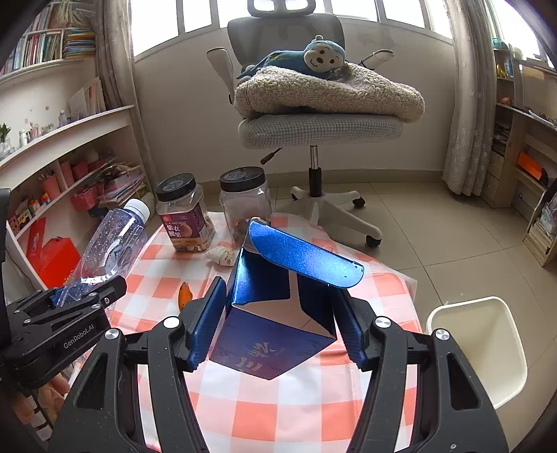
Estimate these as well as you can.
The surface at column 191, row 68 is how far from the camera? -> About 92 cm
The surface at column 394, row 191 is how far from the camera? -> About 116 cm
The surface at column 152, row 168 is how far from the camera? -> About 118 cm
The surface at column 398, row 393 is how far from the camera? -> About 4 cm
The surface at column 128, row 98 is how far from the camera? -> About 89 cm
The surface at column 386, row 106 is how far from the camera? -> About 45 cm
